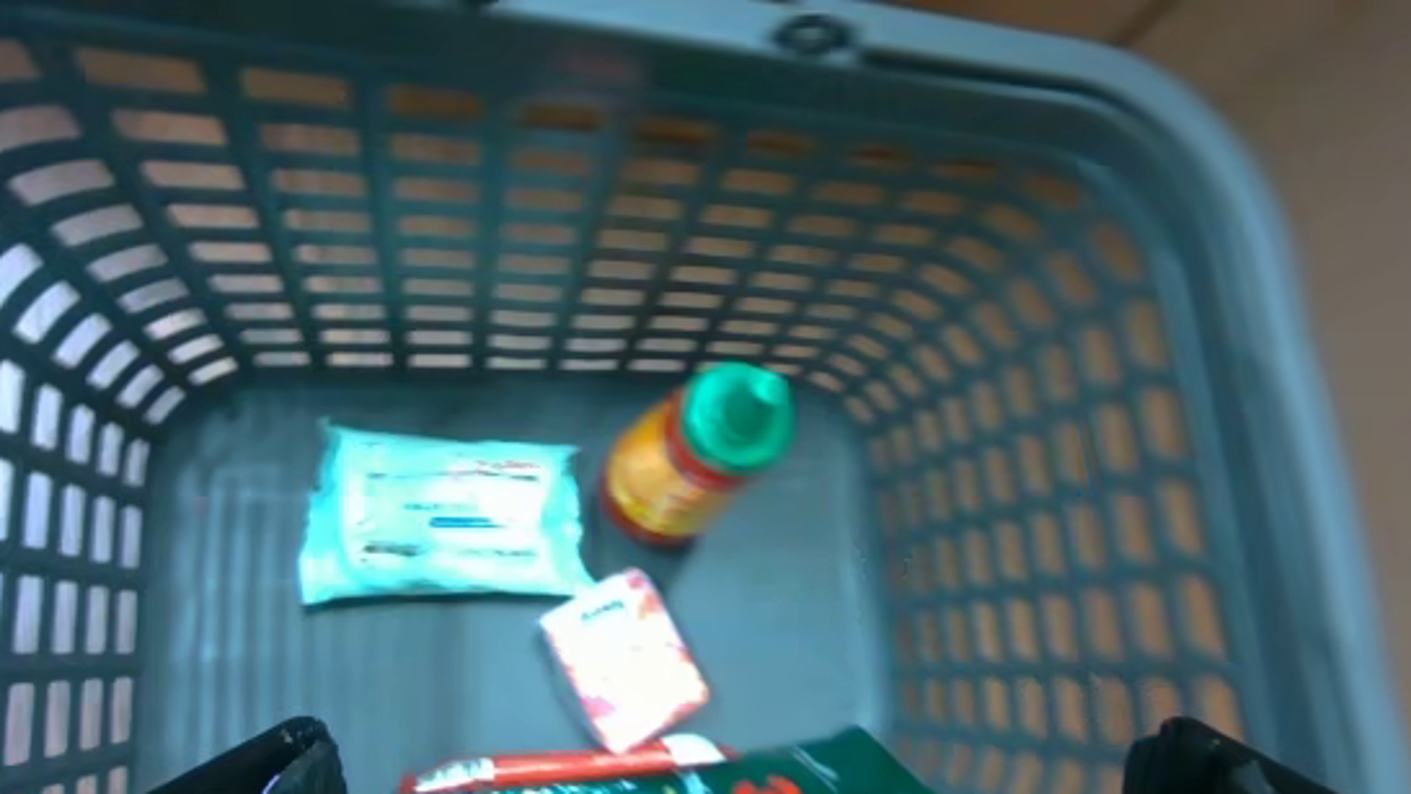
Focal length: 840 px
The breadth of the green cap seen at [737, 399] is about 3.9 cm.
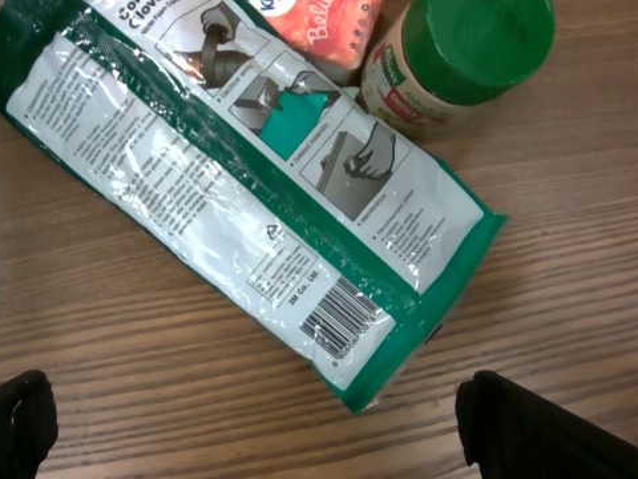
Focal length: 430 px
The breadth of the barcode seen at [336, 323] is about 3.0 cm.
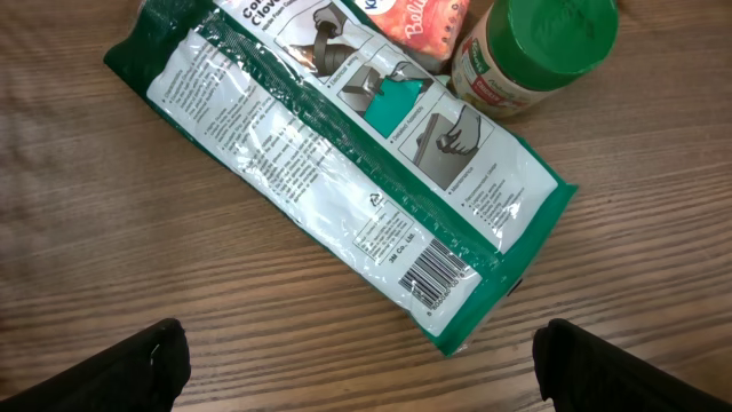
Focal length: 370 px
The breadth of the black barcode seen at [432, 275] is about 3.5 cm.
